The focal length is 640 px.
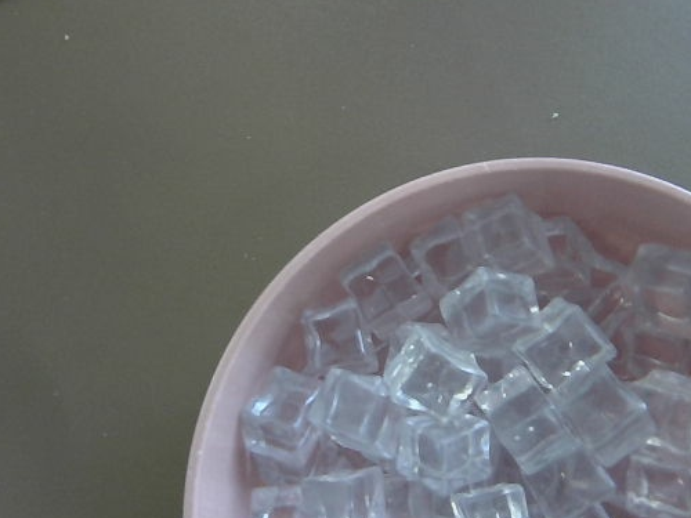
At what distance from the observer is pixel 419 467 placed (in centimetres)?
21.1

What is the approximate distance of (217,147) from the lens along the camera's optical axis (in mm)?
285

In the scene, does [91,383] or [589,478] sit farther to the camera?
[91,383]

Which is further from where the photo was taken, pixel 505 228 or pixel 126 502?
pixel 126 502

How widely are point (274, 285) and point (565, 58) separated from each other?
191mm

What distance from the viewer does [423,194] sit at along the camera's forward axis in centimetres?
18.7

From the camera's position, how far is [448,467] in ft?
0.69

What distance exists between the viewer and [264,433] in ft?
0.67

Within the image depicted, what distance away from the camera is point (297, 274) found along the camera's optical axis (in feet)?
0.61

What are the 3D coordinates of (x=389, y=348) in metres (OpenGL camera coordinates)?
(0.015, -0.030, -0.215)

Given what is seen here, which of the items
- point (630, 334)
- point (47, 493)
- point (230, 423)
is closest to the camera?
point (230, 423)

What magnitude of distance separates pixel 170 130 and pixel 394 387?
15.7cm

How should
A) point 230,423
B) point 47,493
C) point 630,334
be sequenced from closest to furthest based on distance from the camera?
point 230,423 → point 630,334 → point 47,493

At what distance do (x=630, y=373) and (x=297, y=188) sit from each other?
15.2 centimetres

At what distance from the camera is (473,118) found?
288 mm

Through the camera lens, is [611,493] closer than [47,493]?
Yes

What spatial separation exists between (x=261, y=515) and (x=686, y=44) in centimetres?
27.3

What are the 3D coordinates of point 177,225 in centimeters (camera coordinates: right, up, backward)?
(-7.4, 1.5, -28.2)

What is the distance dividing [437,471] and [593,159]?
0.16 m

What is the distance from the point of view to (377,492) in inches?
8.32

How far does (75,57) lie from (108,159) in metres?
0.05

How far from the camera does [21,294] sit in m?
0.28

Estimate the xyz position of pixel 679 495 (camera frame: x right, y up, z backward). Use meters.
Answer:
(0.106, -0.075, -0.205)
